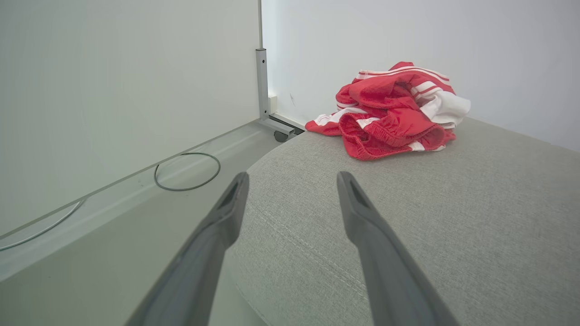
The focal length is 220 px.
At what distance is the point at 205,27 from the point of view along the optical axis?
0.665 meters

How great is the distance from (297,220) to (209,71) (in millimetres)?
673

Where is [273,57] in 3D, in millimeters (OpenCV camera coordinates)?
(-70, -511, 965)

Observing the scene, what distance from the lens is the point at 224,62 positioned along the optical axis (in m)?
0.762

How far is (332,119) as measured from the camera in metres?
0.376

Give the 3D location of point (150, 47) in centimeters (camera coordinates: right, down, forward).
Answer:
(-37.1, -33.7, 57.3)

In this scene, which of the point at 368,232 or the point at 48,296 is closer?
the point at 368,232

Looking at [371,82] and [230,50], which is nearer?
[371,82]

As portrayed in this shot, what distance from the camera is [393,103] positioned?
305mm

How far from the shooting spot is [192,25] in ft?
2.075

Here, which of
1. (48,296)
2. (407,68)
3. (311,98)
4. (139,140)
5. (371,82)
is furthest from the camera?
(311,98)

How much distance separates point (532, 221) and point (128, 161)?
0.862 meters

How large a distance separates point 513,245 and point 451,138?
178mm

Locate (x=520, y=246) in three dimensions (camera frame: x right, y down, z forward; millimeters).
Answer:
(234, 74, 209)

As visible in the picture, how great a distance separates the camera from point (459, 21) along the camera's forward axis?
53.7 centimetres

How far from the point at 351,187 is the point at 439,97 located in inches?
11.62

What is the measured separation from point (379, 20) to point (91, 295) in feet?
3.415

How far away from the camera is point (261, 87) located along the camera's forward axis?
92.5cm

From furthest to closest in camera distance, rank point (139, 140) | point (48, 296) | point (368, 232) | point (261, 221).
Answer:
1. point (139, 140)
2. point (48, 296)
3. point (261, 221)
4. point (368, 232)

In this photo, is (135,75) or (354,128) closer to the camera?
(354,128)

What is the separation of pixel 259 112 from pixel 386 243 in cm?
98.6

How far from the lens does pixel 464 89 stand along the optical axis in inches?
23.23

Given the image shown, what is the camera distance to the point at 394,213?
25.1 centimetres
